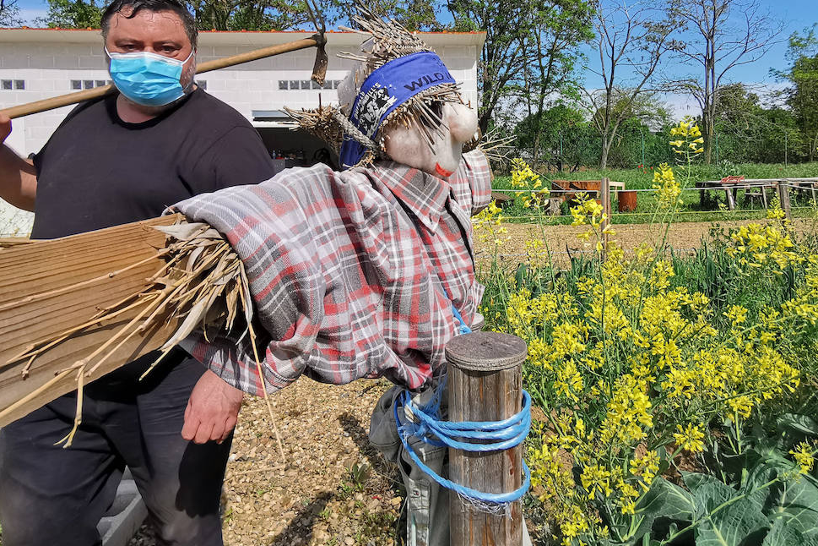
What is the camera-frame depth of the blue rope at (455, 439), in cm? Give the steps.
Opposite edges: (395, 425), (530, 425)
Real span across the line of sight ≈ 32.1 cm
Apparent span = 530 - 395 = 135 px
Focal length ≈ 520 px
Depth = focal length · real span / apparent span = 520 · 32.1 / 135 = 123.6 cm
